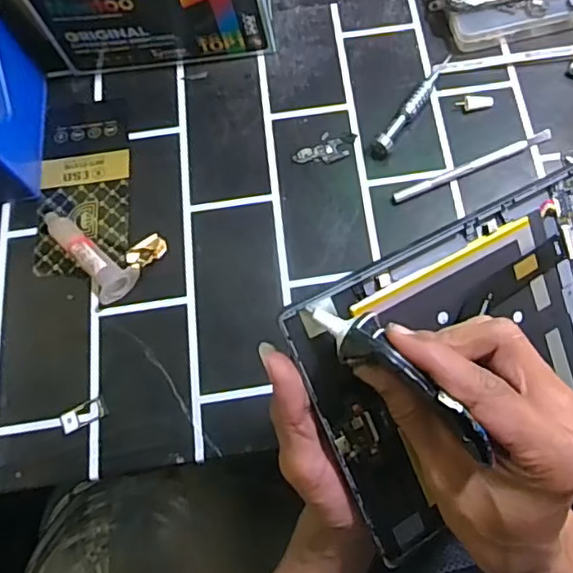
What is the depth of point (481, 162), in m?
0.46
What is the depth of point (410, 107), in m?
0.48
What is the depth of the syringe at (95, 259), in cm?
43.7
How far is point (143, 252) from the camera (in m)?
0.44
